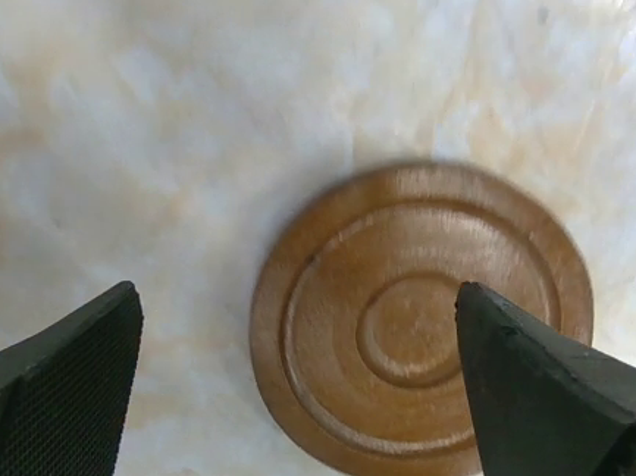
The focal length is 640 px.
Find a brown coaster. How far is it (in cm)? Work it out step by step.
Pixel: (423, 228)
Edge pixels: (299, 445), (518, 192)
Apparent size = √((518 − 299)² + (445 − 192)²) = 335 px
Real size ≈ 10.9 cm
Distance from the camera = focal length × real size ÷ apparent size = 640 × 10.9 ÷ 335 = 20.8 cm
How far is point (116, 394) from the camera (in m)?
0.127
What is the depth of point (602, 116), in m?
0.196
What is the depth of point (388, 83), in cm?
19.1
